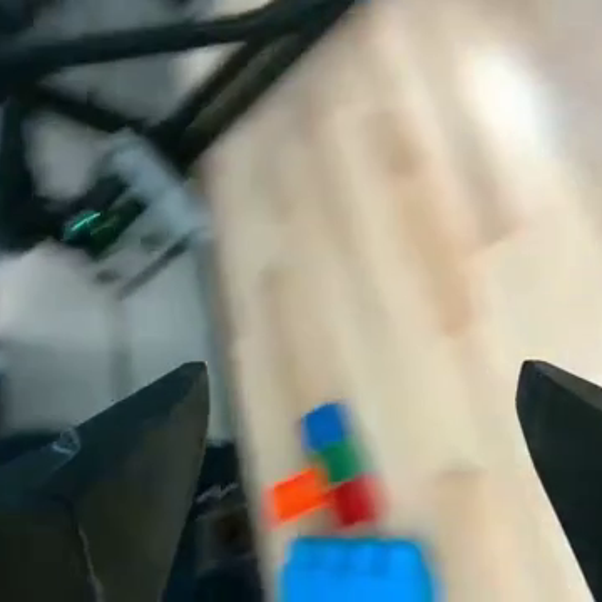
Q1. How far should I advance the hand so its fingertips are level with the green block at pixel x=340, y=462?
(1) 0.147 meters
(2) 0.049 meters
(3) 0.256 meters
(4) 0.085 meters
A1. (3)

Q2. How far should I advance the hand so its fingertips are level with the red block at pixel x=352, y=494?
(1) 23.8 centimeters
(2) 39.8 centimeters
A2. (1)

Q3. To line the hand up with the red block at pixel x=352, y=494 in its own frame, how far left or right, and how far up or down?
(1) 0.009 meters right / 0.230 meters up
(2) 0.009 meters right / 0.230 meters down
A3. (2)

